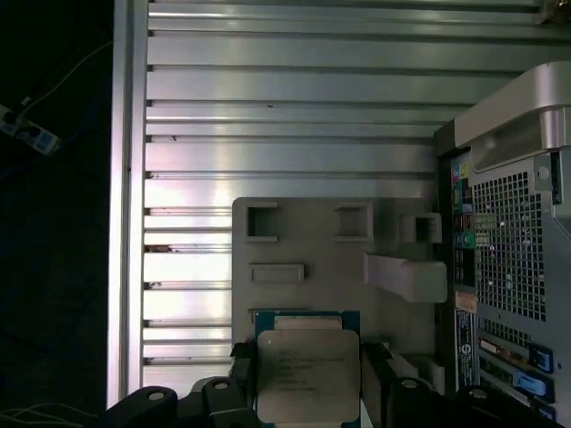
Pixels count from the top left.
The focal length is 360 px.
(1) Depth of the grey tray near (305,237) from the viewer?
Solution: About 38.4 centimetres from the camera.
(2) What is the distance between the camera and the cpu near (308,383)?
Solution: I'd say 14.2 centimetres.
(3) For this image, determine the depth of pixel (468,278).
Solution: That's 35.1 centimetres.
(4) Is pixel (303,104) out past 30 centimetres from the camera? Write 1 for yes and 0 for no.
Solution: 1
